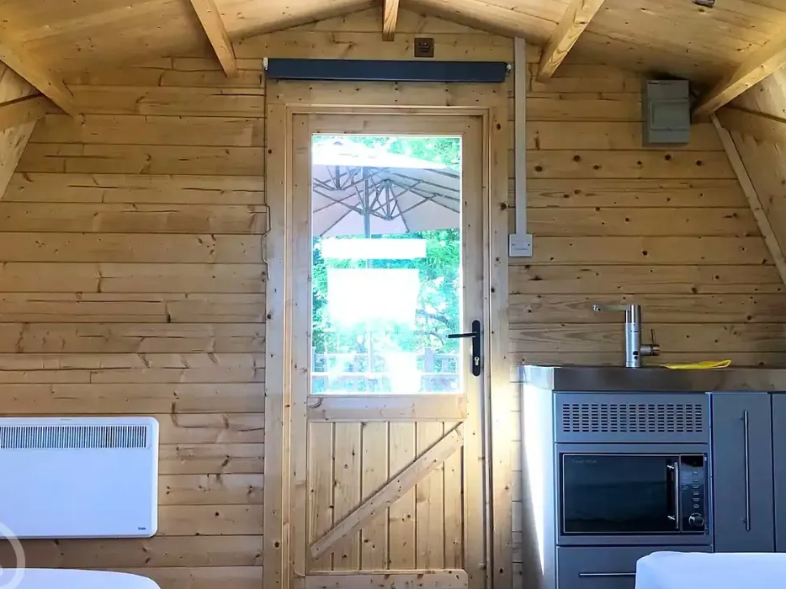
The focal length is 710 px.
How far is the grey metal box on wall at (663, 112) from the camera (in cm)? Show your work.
Opposite edges: (666, 79), (666, 145)
Physical size ~ 26.1 cm
Size in the image = 145 - 79 = 66 px
Depth = focal length * physical size / size in the image = 710 * 26.1 / 66 = 280.8 cm
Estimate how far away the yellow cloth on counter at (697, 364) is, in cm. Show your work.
Opposite edges: (665, 367), (731, 362)
Physical size ~ 25.3 cm
Size in the image = sqrt((731 - 665)**2 + (367 - 362)**2) = 66 px
Depth = focal length * physical size / size in the image = 710 * 25.3 / 66 = 272.2 cm
